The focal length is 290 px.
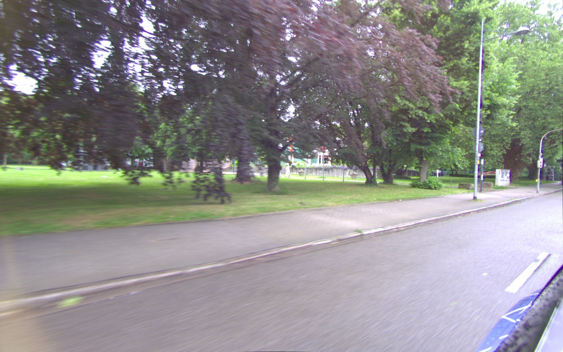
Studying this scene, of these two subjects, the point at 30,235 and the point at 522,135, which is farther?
the point at 522,135

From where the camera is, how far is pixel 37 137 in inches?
576

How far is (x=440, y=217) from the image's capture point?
34.0ft

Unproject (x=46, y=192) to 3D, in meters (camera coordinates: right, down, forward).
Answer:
(-9.39, 0.77, 11.84)

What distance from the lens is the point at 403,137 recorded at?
67.1 feet

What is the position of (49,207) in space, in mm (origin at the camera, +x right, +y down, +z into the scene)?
(-6256, 910, 7987)

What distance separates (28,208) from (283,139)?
9808mm

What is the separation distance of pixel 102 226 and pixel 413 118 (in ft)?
68.6

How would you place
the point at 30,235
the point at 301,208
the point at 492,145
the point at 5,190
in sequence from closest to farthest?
1. the point at 30,235
2. the point at 301,208
3. the point at 5,190
4. the point at 492,145

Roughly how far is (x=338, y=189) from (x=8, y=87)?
650 inches

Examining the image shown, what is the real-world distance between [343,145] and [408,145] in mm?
5764

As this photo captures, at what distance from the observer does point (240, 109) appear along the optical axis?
1149 centimetres

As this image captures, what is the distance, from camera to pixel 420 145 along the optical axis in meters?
20.8

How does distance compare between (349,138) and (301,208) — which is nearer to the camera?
(301,208)

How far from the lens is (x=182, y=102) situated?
29.3 ft

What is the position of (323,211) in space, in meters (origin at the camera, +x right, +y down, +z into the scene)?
(1.59, 1.28, 10.10)

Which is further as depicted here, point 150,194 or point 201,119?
point 150,194

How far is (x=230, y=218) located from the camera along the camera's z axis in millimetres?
8048

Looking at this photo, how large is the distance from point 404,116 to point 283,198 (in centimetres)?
1237

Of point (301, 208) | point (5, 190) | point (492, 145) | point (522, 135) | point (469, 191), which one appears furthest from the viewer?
point (492, 145)

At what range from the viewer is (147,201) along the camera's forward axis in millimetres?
10261

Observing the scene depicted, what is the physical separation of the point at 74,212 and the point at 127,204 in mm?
1524

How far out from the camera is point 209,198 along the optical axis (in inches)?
449
